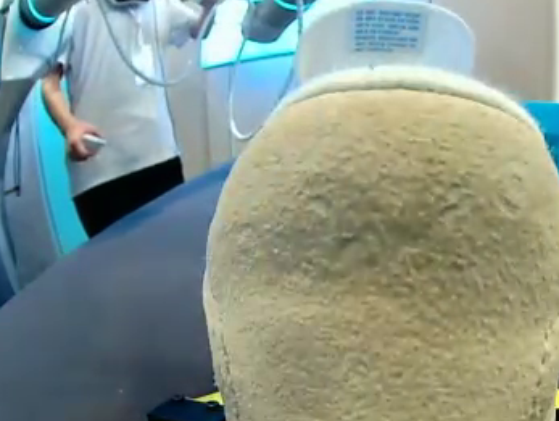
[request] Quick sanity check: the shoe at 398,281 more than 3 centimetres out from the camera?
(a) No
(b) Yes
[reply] b
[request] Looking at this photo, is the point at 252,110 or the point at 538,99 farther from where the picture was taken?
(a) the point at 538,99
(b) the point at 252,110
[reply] b
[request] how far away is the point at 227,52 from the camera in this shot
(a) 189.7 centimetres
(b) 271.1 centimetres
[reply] a
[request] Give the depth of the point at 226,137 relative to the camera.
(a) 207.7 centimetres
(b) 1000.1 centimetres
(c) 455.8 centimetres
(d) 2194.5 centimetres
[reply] a
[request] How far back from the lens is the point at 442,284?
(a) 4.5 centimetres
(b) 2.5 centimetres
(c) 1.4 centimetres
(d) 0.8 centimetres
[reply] a
